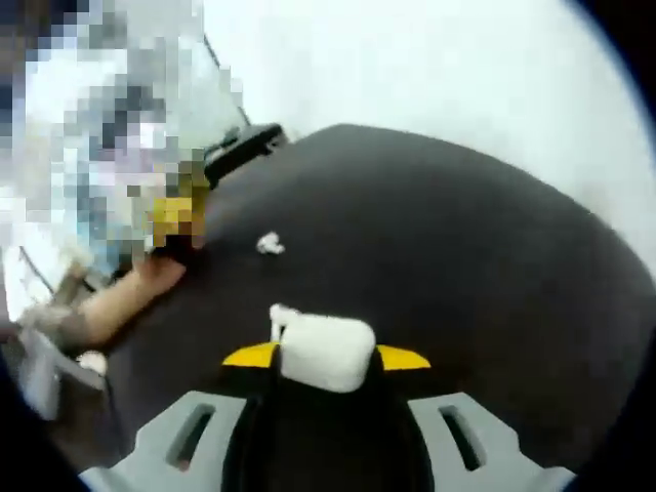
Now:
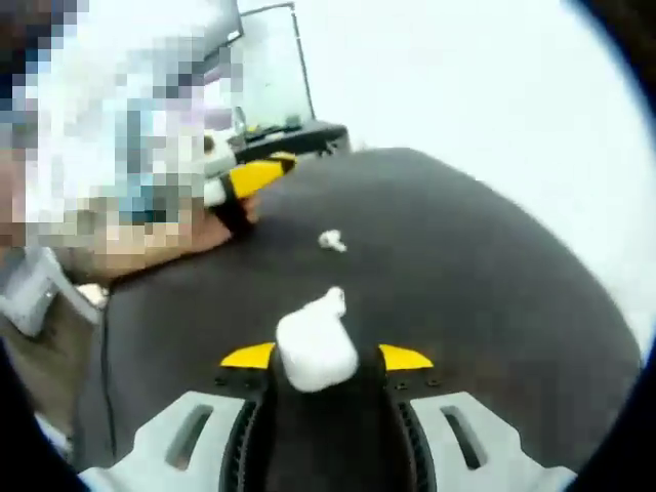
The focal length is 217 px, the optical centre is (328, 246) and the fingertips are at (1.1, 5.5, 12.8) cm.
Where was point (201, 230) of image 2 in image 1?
[156, 273]
